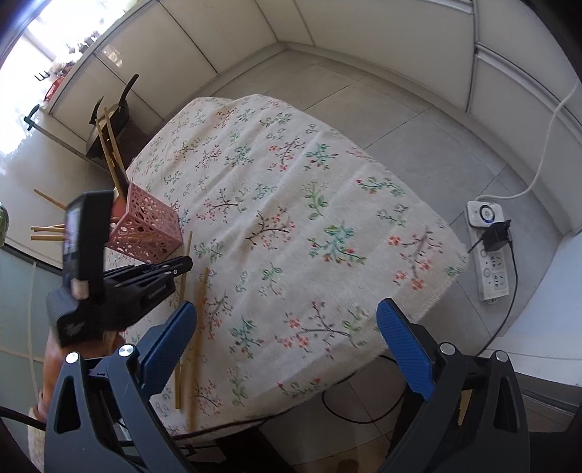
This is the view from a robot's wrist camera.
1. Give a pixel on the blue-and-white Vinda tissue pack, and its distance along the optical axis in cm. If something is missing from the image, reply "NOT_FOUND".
NOT_FOUND
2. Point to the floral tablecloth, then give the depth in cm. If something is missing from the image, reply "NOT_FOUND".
(291, 218), 24.0 cm
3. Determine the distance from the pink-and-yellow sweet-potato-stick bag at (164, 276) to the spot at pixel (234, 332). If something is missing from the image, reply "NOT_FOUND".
NOT_FOUND
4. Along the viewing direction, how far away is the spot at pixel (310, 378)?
17.4 cm
